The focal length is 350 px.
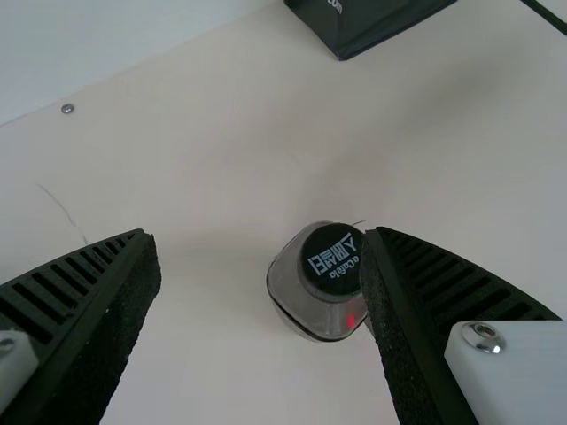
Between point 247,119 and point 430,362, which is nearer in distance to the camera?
point 430,362

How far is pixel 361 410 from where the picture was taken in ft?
0.962

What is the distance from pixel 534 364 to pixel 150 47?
475mm

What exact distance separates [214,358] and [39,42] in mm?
359

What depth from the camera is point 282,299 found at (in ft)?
0.676

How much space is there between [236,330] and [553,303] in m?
0.304

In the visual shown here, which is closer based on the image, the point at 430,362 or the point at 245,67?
the point at 430,362

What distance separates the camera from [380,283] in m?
0.097

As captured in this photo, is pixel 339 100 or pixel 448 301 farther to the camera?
pixel 339 100

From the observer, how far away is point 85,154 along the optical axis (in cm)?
38.3

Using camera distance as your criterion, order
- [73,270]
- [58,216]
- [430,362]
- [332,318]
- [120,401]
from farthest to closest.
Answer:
[58,216] > [120,401] > [332,318] > [73,270] > [430,362]

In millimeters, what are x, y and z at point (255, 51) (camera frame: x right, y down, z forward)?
(-36, -199, 441)

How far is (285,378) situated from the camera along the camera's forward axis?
0.302 metres

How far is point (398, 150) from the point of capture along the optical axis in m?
0.390

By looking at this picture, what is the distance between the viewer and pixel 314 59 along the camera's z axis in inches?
17.24

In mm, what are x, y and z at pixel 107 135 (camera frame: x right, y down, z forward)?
(-201, -81, 392)

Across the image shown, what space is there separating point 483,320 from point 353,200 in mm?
293

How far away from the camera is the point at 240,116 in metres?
0.404

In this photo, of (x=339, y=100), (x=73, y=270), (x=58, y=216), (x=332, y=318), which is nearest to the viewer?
(x=73, y=270)

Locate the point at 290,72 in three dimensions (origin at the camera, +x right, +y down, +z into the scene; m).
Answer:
(0.008, -0.168, 0.430)

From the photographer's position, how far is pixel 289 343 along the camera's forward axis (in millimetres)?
313

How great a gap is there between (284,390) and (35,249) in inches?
10.99

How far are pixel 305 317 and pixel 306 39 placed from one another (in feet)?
1.248
